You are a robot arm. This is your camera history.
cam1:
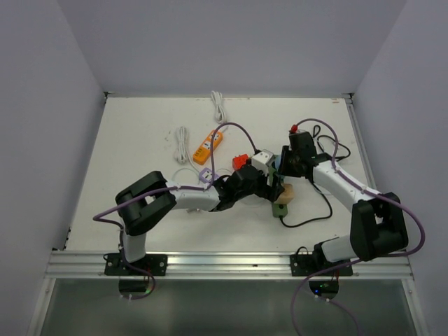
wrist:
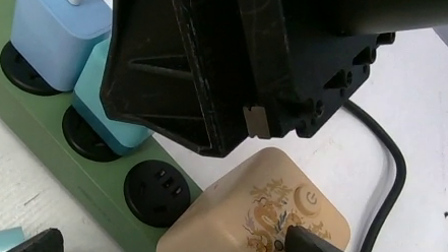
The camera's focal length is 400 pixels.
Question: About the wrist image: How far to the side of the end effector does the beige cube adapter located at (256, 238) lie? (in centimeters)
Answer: 2.9 centimeters right.

